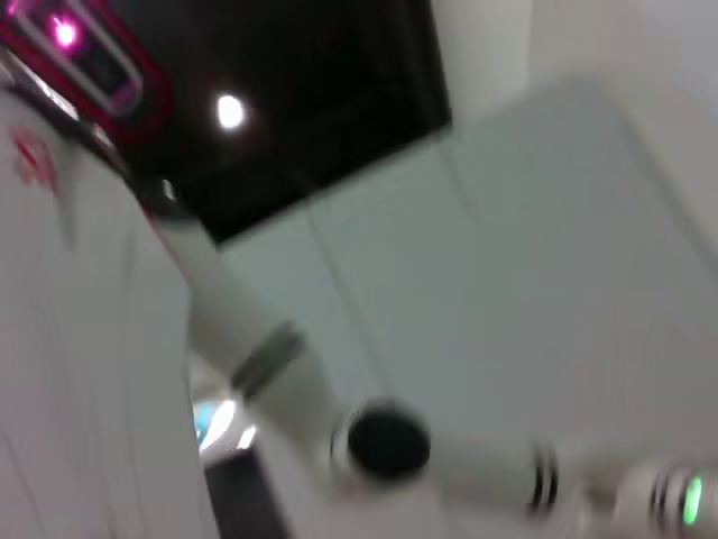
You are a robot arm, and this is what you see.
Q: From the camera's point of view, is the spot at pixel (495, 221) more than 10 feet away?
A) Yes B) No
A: B) No
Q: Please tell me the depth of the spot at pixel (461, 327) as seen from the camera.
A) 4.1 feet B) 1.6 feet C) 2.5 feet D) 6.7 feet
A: A) 4.1 feet
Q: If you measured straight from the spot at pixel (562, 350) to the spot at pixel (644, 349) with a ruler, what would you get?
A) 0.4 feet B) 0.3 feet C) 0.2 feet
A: A) 0.4 feet
